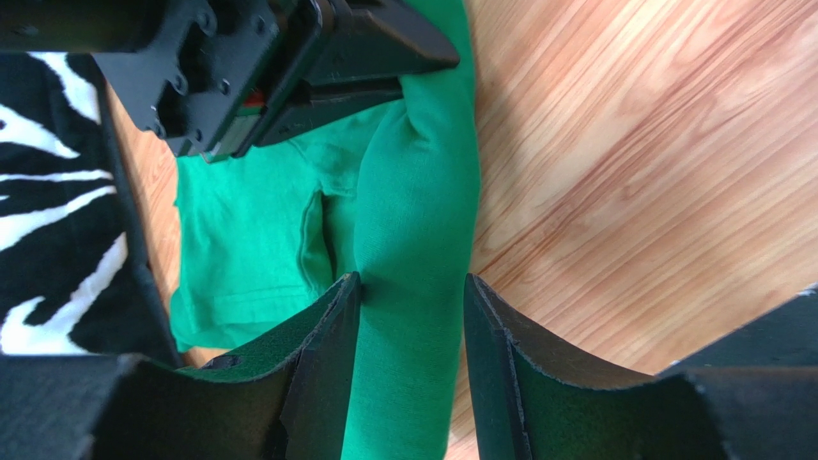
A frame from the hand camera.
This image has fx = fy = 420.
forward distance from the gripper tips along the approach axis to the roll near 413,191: 3 centimeters
